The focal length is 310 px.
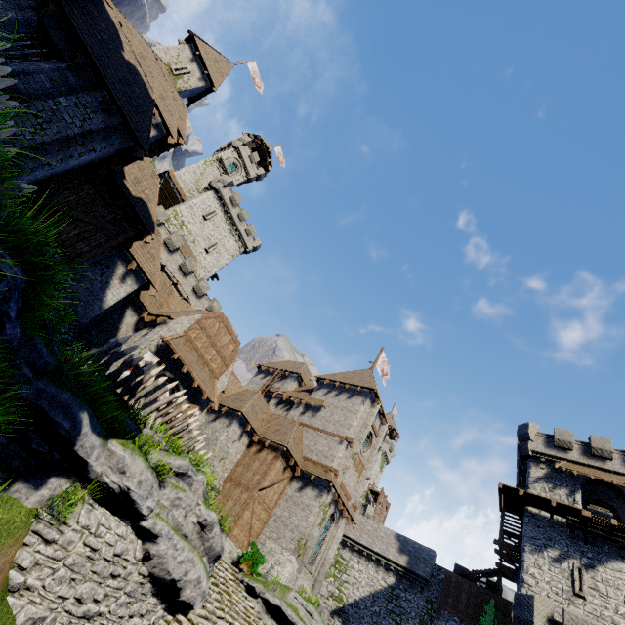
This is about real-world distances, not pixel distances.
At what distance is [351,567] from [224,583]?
22.6 meters

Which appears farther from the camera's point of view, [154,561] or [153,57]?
[153,57]

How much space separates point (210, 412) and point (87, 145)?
20213 mm

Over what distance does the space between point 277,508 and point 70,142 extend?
24.7 metres

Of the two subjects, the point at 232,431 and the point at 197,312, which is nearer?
the point at 197,312

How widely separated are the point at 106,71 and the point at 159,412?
501 inches

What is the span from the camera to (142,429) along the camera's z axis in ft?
36.2

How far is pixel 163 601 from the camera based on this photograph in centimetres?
1122

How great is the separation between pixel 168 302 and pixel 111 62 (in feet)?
48.6

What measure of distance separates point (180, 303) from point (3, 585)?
722 inches

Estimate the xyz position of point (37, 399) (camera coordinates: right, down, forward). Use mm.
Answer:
(-5732, 1822, 6516)

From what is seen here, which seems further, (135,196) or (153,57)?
(153,57)

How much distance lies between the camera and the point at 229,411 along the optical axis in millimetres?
24703

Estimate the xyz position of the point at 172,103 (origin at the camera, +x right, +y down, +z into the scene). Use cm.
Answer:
(-884, -1321, 1970)

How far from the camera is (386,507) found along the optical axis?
6231 centimetres

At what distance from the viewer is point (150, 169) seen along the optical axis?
1630 centimetres

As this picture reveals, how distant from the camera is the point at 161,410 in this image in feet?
44.3

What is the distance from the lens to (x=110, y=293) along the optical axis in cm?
1648

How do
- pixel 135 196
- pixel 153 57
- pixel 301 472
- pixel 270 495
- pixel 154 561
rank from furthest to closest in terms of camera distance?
pixel 301 472 > pixel 270 495 > pixel 153 57 > pixel 135 196 > pixel 154 561

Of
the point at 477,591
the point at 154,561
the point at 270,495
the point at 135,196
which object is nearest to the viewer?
the point at 154,561

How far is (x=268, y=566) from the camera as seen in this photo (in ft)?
65.0

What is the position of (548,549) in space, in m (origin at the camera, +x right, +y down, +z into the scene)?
(17.46, 17.54, 23.14)

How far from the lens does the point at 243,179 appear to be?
51969 mm
